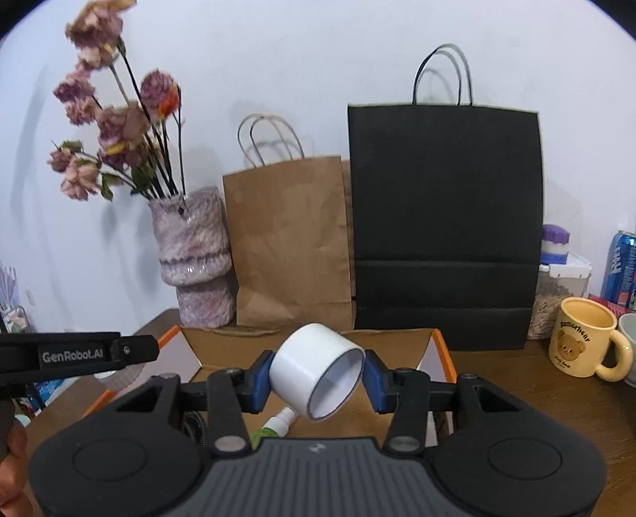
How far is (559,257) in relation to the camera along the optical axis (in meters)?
0.31

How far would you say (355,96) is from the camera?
0.39 meters

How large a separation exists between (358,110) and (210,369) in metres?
0.39

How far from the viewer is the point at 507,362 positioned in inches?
13.01

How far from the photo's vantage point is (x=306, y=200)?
0.41 m

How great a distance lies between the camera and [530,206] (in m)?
0.29

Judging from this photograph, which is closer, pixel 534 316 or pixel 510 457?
pixel 510 457

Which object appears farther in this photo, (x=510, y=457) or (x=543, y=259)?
(x=543, y=259)

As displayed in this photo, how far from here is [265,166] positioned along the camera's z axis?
1.380ft

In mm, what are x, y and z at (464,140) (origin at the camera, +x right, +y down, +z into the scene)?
(172, -173, 289)

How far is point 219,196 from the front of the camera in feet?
1.53

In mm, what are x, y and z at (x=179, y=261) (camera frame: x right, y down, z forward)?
(-222, -40, 431)

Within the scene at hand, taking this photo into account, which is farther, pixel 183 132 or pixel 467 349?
pixel 183 132

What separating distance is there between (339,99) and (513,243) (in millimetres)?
332

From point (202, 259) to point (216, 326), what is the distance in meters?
0.12

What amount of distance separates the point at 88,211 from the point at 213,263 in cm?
52.8

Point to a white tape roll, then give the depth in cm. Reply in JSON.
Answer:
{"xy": [318, 372], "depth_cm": 11.2}

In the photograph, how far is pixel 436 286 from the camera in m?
0.36
